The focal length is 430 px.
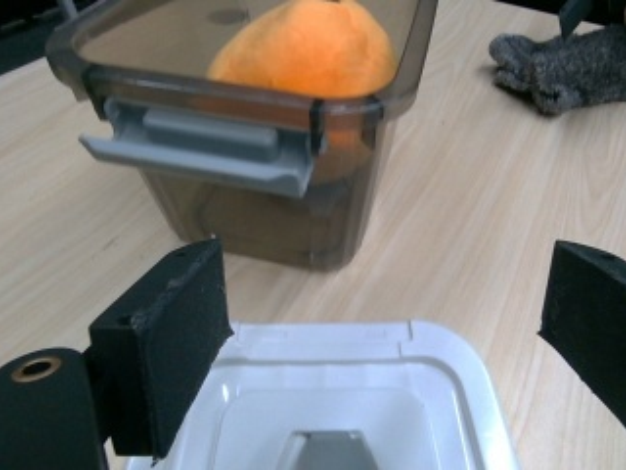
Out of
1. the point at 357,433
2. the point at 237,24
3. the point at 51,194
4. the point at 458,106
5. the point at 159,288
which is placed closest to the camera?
the point at 159,288

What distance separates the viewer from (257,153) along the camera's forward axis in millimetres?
176

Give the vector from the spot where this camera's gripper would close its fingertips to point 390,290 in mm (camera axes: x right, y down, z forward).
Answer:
(28, 27, 145)

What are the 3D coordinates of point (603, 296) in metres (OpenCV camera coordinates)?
(0.055, 0.012, 0.075)

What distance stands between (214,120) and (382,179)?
0.174m

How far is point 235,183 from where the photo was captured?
0.547ft

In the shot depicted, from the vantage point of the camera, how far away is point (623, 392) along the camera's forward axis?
0.233 feet

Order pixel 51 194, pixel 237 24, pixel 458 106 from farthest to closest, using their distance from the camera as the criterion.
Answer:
pixel 458 106 → pixel 237 24 → pixel 51 194

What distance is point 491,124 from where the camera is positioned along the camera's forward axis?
373 millimetres

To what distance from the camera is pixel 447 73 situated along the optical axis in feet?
1.421

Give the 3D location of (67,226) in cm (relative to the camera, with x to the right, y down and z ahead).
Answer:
(-16.4, -0.6, 29.7)

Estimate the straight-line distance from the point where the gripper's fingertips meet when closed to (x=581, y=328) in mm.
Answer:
48

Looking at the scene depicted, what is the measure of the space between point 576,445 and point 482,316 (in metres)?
0.078

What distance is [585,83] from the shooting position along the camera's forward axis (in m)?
0.376

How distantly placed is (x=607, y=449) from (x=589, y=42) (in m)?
0.342

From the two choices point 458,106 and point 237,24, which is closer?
point 237,24

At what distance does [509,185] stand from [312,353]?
208mm

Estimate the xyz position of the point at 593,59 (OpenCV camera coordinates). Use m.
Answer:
(0.256, -0.160, 0.365)

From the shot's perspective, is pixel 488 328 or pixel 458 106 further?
pixel 458 106

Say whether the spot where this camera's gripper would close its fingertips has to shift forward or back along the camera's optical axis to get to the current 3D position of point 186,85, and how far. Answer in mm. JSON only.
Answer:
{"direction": "forward", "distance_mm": 59}

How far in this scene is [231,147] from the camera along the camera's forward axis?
17.8cm

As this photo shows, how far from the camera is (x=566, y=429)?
0.655 ft

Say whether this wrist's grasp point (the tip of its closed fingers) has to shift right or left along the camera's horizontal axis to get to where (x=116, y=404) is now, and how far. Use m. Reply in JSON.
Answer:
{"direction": "left", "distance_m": 0.049}

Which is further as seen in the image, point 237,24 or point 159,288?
point 237,24

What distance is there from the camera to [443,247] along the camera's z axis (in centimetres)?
27.9

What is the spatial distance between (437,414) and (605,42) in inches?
14.71

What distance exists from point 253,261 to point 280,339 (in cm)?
6.5
